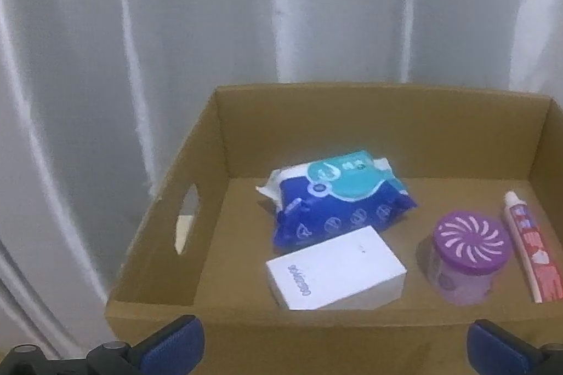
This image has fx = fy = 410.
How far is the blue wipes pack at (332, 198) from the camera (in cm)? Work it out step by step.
Actual span ~ 12.0 cm
Endpoints: (275, 212), (402, 183)
Span in pixels = sqrt((402 - 275)**2 + (212 - 183)**2) = 130 px
Depth = focal length * actual span / span in pixels = 410 * 12.0 / 130 = 37.8 cm
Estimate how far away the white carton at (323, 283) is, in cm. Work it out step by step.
Actual span ~ 10.0 cm
Endpoints: (277, 299), (397, 258)
Span in pixels = sqrt((397 - 277)**2 + (299 - 258)**2) = 127 px
Depth = focal length * actual span / span in pixels = 410 * 10.0 / 127 = 32.3 cm
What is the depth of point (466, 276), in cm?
30.7
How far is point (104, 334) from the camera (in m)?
0.65
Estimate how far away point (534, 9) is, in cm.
41.8
